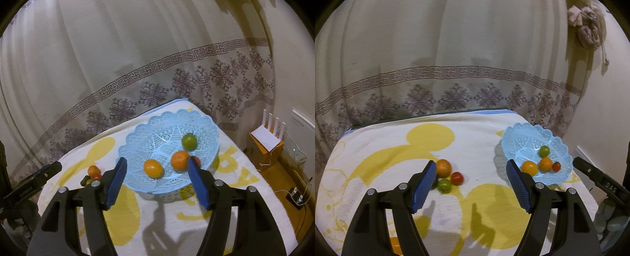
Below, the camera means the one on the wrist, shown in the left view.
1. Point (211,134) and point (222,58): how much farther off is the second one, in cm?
Depth difference is 16.1 cm.
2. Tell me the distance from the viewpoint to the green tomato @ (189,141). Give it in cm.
Approximately 23.8 cm.
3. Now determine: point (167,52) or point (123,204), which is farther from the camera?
Point (167,52) is the more distant one.
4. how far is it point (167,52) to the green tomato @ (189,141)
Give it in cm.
~39.5 cm
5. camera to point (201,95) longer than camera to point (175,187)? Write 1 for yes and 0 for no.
1
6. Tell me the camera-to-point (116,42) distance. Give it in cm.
Estimated at 37.9 cm.
